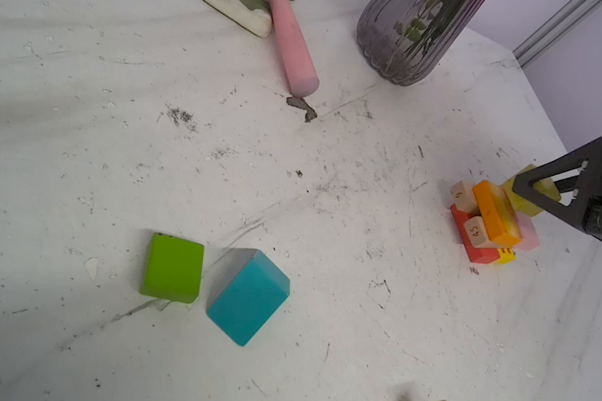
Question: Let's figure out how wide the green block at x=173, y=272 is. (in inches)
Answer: 1.1

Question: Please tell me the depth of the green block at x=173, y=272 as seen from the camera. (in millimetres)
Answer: 210

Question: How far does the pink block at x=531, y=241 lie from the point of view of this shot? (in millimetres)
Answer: 368

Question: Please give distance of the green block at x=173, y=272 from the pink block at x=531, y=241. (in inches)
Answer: 13.3

